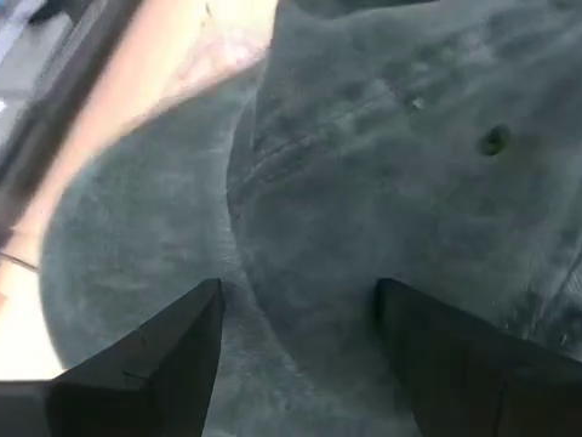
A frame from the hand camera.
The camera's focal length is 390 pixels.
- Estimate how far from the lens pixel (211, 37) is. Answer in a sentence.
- That's 22.4 centimeters.
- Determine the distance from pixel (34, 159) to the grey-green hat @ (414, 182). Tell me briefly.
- ~20.6 centimeters
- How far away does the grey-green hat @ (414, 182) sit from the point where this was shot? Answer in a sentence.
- It's 11.4 centimeters away.
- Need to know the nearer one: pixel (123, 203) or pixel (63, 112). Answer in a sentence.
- Pixel (123, 203) is nearer the lens.
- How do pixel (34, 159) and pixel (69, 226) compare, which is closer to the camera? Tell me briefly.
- pixel (69, 226)
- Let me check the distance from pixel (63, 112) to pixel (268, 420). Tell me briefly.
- Somewhere around 20.2 centimeters.
